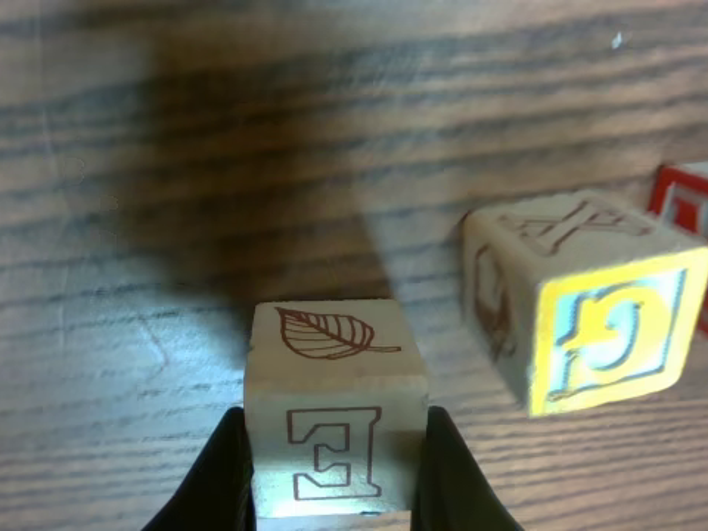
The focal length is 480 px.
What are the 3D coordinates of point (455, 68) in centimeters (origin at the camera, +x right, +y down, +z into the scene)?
(1.8, -3.6, 8.7)

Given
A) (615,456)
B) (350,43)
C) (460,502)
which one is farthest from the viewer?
(615,456)

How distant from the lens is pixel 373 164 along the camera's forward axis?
0.093 metres

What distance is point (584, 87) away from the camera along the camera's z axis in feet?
0.309

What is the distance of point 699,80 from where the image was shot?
3.86 inches

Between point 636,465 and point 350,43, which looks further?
point 636,465

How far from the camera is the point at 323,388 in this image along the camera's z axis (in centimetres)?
7.8

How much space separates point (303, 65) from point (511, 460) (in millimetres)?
122

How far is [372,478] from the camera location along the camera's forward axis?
86 mm

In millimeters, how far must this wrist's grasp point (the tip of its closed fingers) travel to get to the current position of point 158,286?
45

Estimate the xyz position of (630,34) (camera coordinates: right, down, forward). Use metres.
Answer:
(0.051, -0.043, 0.091)

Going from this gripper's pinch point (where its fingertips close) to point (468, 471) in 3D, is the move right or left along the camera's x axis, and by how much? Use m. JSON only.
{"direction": "right", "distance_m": 0.023}

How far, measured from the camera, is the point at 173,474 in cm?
12.0

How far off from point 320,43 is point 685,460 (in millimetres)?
168

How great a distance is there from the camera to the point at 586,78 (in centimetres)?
9.3

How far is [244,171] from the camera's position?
0.290ft

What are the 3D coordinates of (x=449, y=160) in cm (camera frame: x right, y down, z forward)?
(1.9, -2.1, 9.5)

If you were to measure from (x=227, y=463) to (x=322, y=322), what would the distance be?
0.034 metres

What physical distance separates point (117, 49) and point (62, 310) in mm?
52

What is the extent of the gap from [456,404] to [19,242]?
10.6 cm

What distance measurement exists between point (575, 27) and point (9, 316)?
122 millimetres

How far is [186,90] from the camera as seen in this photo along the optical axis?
0.080 meters

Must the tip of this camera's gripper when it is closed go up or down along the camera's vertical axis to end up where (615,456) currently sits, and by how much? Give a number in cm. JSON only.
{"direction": "down", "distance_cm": 2.5}

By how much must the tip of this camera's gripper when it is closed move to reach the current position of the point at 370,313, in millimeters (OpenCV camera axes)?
(10, -24, 4)

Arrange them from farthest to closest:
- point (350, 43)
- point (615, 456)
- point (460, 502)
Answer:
point (615, 456)
point (350, 43)
point (460, 502)

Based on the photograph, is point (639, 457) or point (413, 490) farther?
point (639, 457)

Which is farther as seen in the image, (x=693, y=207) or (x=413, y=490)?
(x=693, y=207)
